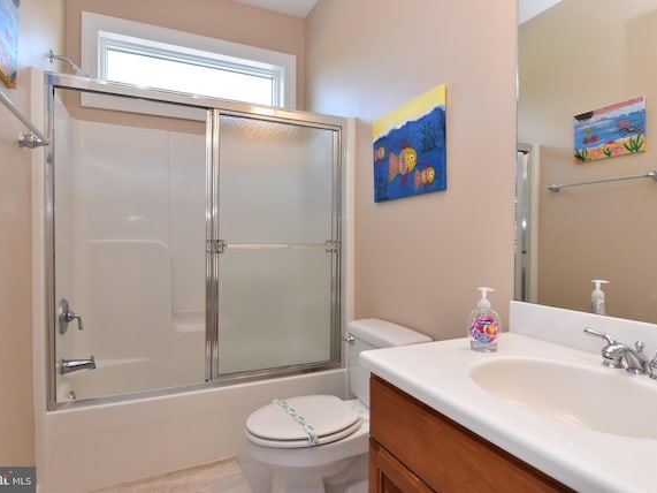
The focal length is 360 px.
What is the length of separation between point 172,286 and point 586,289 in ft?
7.75

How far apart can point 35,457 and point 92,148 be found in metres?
1.71

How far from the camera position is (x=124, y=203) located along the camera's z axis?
2.39 m

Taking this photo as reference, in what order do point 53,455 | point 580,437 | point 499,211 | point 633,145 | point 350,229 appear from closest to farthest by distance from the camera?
point 580,437 → point 633,145 → point 499,211 → point 53,455 → point 350,229

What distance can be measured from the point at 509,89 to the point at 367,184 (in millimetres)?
923

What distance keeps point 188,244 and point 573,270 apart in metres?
2.27

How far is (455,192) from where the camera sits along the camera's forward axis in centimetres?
141

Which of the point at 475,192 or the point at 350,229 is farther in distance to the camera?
the point at 350,229

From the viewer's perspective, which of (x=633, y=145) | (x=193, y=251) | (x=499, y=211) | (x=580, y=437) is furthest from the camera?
(x=193, y=251)

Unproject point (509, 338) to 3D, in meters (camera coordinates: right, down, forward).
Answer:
(0.55, 0.28, 1.11)

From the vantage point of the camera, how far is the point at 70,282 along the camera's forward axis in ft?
6.64

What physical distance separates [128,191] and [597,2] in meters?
2.51

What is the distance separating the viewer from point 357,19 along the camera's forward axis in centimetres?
209

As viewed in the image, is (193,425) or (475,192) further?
(193,425)

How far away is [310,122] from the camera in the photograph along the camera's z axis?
84.2 inches

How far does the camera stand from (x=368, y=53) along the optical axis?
77.6 inches

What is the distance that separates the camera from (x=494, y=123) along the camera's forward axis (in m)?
1.26

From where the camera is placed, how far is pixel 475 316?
999 millimetres

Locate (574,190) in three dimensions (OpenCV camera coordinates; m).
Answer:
(0.71, -0.16, 1.05)

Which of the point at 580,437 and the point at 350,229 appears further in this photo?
the point at 350,229

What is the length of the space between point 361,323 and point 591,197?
1.08 metres

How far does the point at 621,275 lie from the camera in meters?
0.94

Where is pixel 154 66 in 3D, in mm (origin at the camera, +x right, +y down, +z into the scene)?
(-1218, -1263, 2527)
